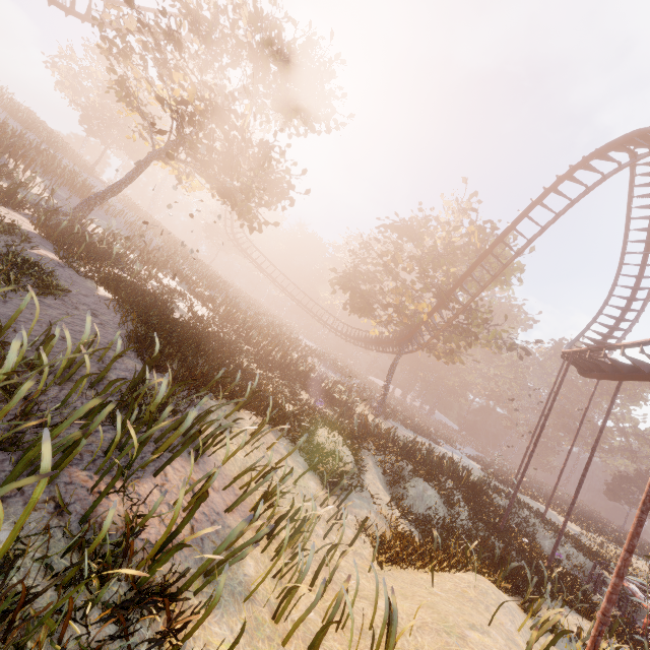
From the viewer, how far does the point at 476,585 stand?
8.15m

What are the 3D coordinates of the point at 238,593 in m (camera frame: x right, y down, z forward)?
(-1.08, 3.35, 4.05)

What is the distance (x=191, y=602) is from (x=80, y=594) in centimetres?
118

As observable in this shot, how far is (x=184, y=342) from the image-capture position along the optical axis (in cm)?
1064

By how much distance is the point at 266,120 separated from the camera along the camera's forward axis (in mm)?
17234

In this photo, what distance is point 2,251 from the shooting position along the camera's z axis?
8.10 meters

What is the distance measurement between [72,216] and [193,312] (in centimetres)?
706

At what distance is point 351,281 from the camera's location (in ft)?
98.6

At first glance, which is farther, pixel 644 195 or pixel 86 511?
pixel 644 195

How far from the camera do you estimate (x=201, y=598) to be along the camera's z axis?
352cm

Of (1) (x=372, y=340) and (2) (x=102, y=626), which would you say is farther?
(1) (x=372, y=340)

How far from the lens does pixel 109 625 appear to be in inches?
104

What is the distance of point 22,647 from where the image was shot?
208cm

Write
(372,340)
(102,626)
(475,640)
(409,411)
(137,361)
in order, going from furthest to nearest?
(409,411), (372,340), (137,361), (475,640), (102,626)

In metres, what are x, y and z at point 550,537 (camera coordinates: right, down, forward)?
(12.82, 12.07, 18.44)

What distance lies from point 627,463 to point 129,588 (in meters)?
83.5

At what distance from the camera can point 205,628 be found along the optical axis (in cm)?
331

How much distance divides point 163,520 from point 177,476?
1002 mm

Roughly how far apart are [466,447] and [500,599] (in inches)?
2556

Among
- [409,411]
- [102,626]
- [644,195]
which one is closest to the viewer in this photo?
[102,626]

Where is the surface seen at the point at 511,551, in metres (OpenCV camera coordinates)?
(7.88, 9.59, 13.73)

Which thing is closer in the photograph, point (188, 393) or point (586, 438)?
point (188, 393)

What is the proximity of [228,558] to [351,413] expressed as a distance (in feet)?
55.8
